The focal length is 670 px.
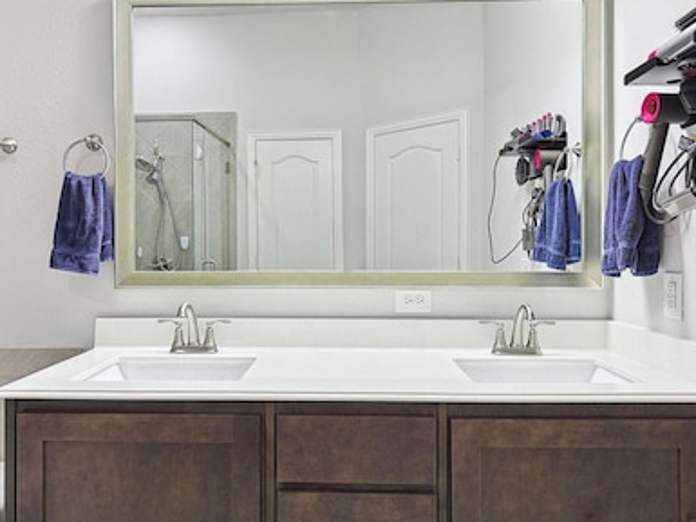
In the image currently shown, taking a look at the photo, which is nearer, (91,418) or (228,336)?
(91,418)

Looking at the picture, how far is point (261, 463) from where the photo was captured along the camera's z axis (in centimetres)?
149

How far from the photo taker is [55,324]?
209cm

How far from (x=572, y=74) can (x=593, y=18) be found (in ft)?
0.58

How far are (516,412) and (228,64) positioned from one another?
1.33 m

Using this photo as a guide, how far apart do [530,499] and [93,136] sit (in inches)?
63.6

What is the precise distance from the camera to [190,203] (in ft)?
6.77

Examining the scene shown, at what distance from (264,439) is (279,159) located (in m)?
0.91

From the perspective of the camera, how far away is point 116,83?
2.04 meters

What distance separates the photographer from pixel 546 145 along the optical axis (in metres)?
2.05

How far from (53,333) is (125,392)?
739 millimetres

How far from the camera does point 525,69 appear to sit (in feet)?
6.77

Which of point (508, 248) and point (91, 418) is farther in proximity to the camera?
point (508, 248)

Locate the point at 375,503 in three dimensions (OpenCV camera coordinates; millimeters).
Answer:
(58, 529, 1480)

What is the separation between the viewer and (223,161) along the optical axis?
2056 millimetres

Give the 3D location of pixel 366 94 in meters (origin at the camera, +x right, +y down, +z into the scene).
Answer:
(0.05, -0.51, 2.05)

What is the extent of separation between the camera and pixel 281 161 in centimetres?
206

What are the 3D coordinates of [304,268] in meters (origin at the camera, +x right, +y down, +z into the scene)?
(-0.14, 0.02, 2.08)

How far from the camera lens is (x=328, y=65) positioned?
2.06 m

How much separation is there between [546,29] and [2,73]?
1.69m

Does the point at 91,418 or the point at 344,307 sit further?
the point at 344,307
